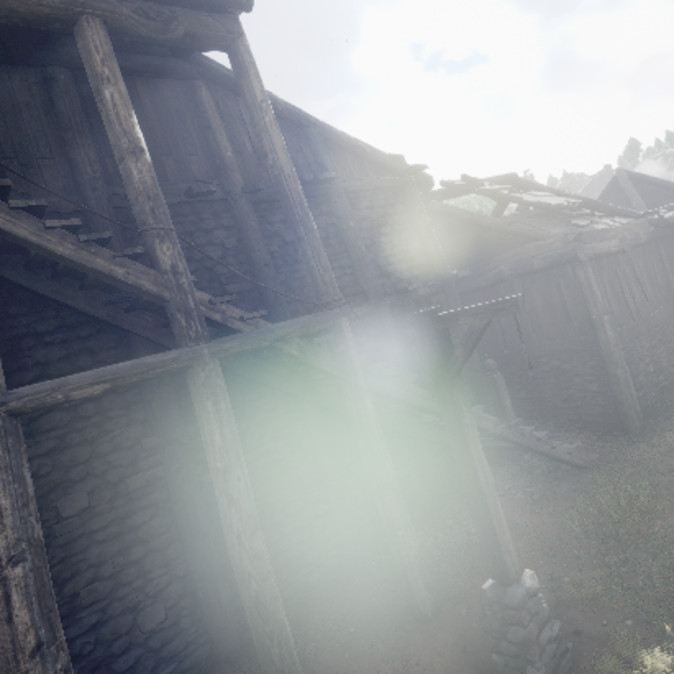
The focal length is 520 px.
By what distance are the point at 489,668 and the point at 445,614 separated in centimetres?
164

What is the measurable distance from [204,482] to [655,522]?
306 inches

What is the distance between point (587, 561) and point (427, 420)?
4.17 meters

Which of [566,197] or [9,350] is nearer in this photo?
[9,350]

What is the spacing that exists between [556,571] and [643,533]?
1722mm

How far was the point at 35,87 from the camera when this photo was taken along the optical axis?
8854 millimetres

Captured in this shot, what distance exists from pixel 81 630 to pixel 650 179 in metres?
26.8

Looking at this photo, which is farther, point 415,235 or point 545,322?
point 545,322

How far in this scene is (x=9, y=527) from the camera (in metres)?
5.94

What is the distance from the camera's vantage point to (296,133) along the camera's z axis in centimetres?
1159

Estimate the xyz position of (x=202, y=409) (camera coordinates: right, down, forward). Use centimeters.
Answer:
(-170, 90, 726)

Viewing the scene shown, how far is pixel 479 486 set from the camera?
6537 millimetres

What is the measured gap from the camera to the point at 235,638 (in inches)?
359

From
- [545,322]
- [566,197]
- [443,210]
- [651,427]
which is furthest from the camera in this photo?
[566,197]

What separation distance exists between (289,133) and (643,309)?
1122cm

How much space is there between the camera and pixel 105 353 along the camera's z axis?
884 centimetres

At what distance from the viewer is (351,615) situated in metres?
9.26

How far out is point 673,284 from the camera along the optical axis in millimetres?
15840

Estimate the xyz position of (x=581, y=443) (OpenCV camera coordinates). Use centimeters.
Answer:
(633, 272, 1309)

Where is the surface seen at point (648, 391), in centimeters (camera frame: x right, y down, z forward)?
(875, 150, 1386)

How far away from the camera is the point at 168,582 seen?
883cm

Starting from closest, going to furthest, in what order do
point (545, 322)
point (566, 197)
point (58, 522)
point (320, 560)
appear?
point (58, 522)
point (320, 560)
point (545, 322)
point (566, 197)

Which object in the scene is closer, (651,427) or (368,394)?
(368,394)
